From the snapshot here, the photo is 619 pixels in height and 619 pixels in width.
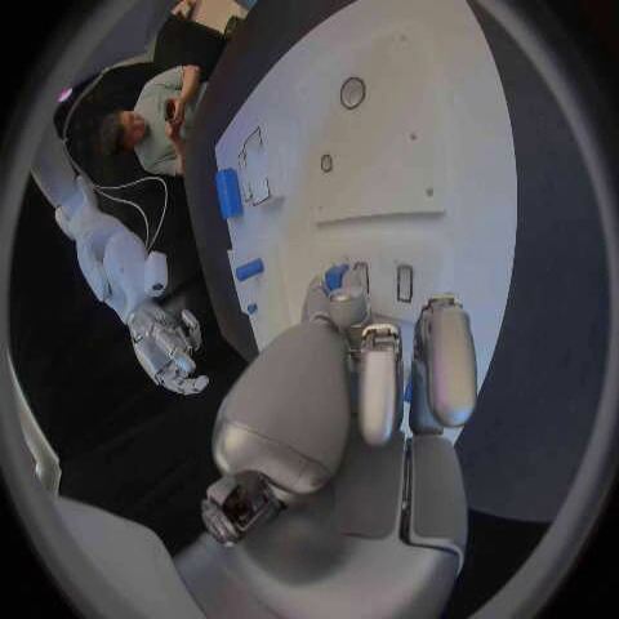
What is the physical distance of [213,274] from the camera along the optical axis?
395mm

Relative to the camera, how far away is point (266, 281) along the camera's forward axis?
238 mm

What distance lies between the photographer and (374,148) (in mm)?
99

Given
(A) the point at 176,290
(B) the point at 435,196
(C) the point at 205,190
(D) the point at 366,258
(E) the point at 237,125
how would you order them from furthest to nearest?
(A) the point at 176,290
(C) the point at 205,190
(E) the point at 237,125
(D) the point at 366,258
(B) the point at 435,196

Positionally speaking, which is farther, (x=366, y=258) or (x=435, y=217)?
(x=366, y=258)

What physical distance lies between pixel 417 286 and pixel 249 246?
0.721ft

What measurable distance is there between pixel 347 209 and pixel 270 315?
0.175 m

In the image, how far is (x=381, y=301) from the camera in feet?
0.450

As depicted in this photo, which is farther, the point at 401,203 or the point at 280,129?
the point at 280,129

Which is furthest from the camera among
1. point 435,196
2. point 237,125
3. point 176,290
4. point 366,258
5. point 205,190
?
point 176,290

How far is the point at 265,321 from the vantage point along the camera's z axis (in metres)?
0.276

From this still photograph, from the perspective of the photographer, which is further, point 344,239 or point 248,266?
point 248,266

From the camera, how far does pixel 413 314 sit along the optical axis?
0.122 metres

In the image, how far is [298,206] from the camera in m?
0.165

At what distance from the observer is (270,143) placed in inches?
5.83

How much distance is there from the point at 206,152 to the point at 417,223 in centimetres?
39.3

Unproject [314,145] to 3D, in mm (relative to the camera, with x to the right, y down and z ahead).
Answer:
(1, -113, 127)

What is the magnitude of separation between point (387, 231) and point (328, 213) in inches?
2.02

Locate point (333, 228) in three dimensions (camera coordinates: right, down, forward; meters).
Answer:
(0.018, -0.057, 0.149)

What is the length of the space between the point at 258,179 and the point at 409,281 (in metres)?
0.170

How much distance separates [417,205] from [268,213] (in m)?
0.162

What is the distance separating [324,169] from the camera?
0.129 metres

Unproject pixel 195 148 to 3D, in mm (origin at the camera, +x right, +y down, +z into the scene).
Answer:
(-278, -305, 294)
